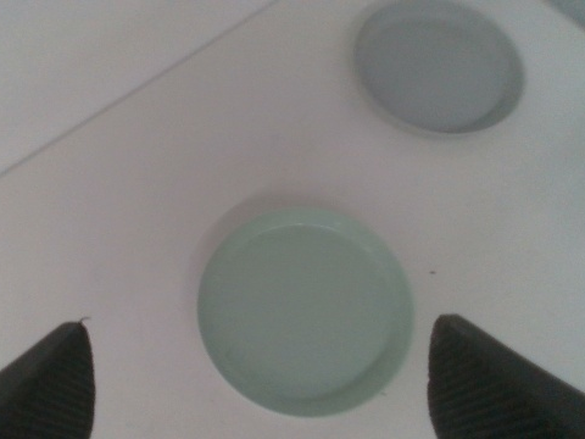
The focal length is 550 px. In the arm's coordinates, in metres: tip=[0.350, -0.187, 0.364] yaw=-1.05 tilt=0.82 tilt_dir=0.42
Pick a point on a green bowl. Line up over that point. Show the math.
Green bowl: pixel (304, 309)
Where the gripper would land: below the image
Offset right in the image: about 0.082 m
Offset up in the image: about 0.115 m
Image right, in the arm's axes = (cos(yaw), sin(yaw)) = (cos(-1.05), sin(-1.05)) = (0.498, -0.867)
Image up, in the arm's axes = (-sin(yaw), cos(yaw)) = (0.867, 0.498)
Move = offset right * image right + offset up * image up = 0.082 * (0.498, -0.867) + 0.115 * (0.867, 0.498) = (0.141, -0.014) m
New position = tip + move = (0.350, -0.187) + (0.141, -0.014) = (0.491, -0.201) m
Distance to move = sqrt(0.141^2 + (-0.014)^2) = 0.142 m
Lined up already (within 0.02 m)? 0.142 >= 0.02, so no
